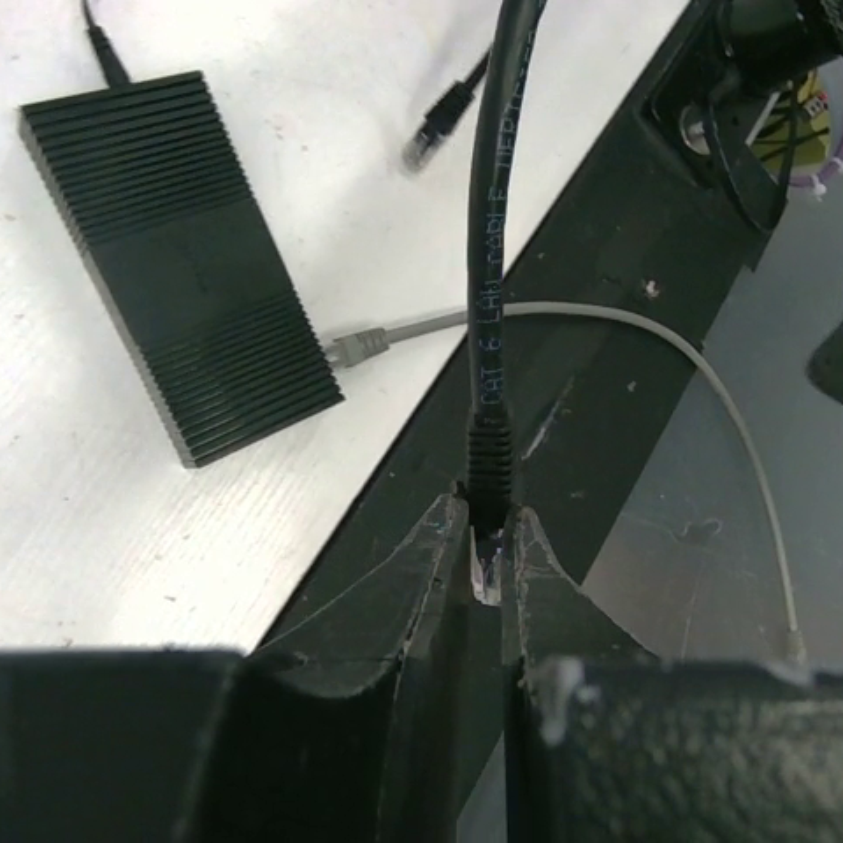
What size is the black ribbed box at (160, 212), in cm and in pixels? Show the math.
True span ≈ 13.7 cm
Endpoints: (104, 90), (264, 436)
Span in pixels = √((264 − 104)² + (436 − 90)²) = 381 px
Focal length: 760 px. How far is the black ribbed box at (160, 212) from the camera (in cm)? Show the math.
Depth = focal length × true span ÷ span in pixels = 760 × 13.7 ÷ 381 = 27.3 cm
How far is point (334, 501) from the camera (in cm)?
34.3
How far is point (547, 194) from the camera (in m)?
0.406
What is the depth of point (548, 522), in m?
0.402
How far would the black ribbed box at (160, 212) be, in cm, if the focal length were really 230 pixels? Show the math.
Depth = focal length × true span ÷ span in pixels = 230 × 13.7 ÷ 381 = 8.3 cm
